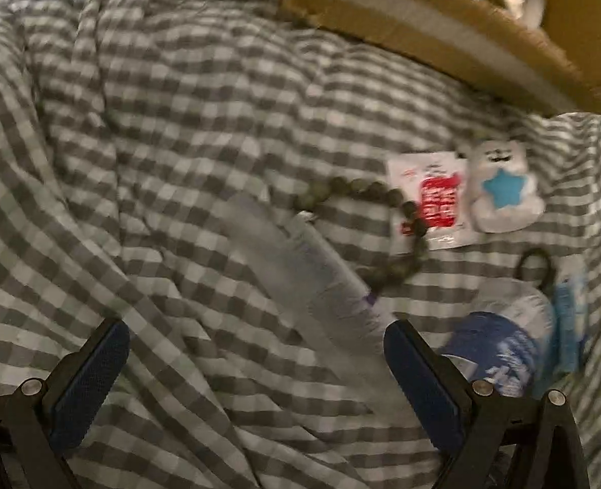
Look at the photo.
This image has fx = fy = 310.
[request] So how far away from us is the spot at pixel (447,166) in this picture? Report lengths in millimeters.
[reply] It's 184mm away.
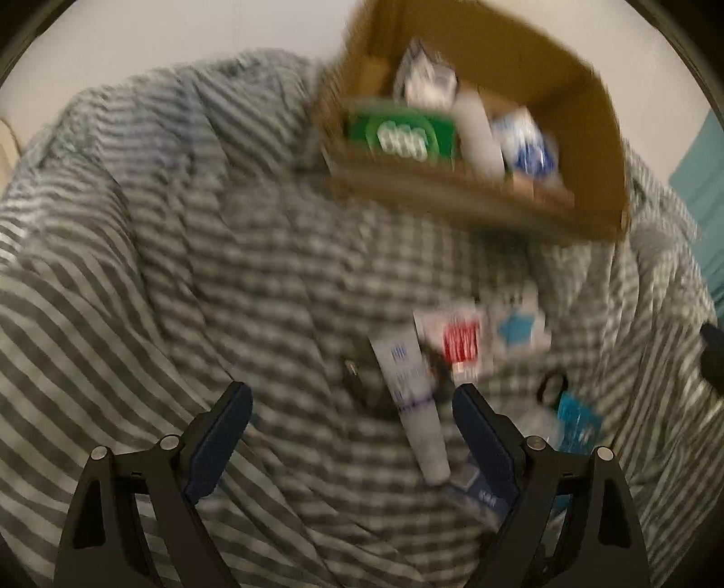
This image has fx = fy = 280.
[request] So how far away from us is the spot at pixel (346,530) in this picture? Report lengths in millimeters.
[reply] It's 135mm away.
